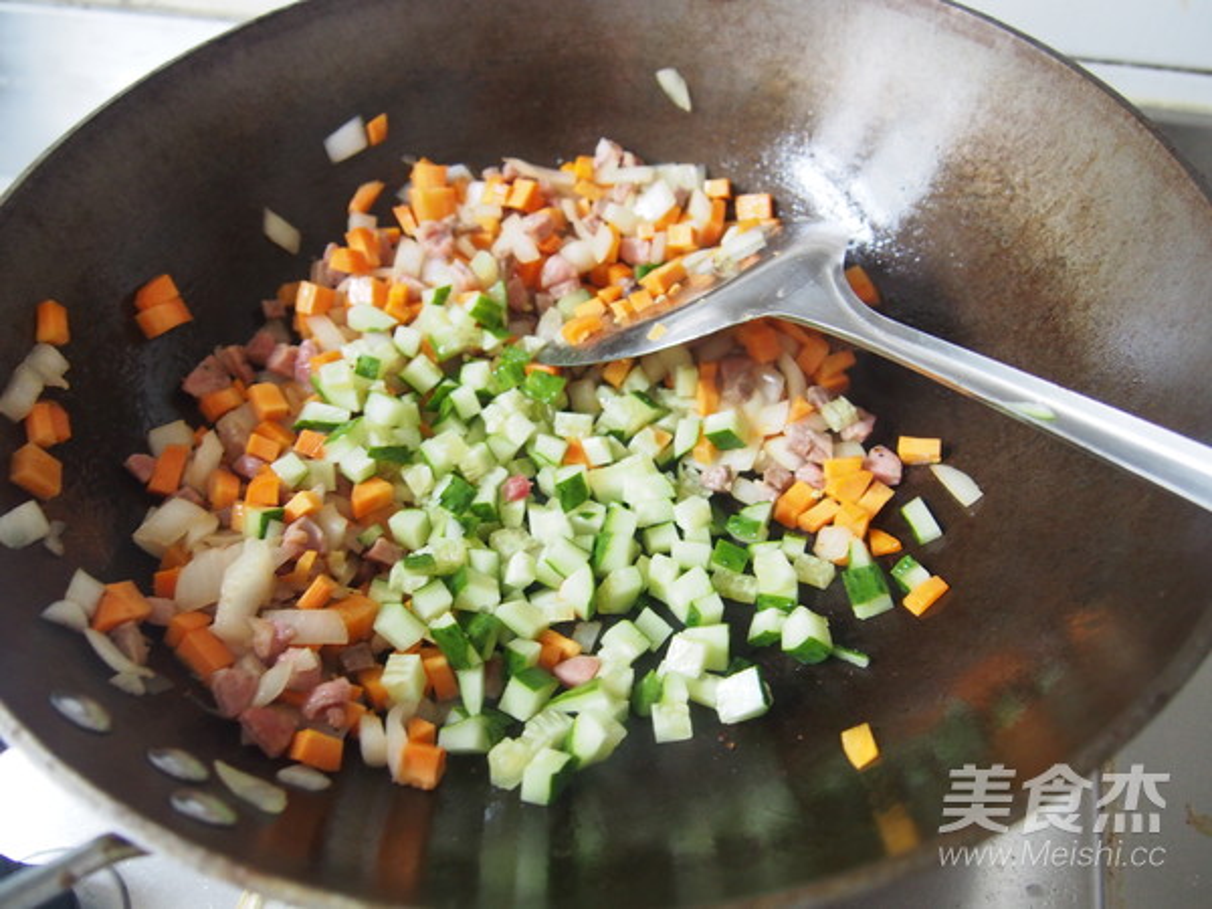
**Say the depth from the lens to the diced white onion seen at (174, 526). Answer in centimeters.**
39.1 centimeters

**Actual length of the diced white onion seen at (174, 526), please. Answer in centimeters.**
2.0 centimeters

